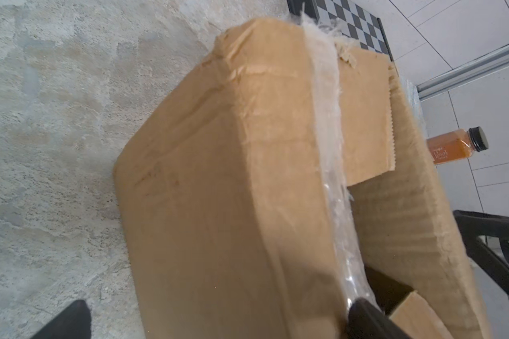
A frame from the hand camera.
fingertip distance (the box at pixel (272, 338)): 2.6 cm
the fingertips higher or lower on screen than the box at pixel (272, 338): higher
